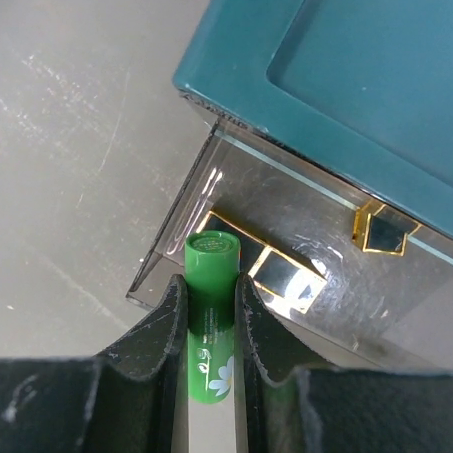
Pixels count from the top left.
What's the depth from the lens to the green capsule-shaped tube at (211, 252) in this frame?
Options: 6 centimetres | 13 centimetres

13 centimetres

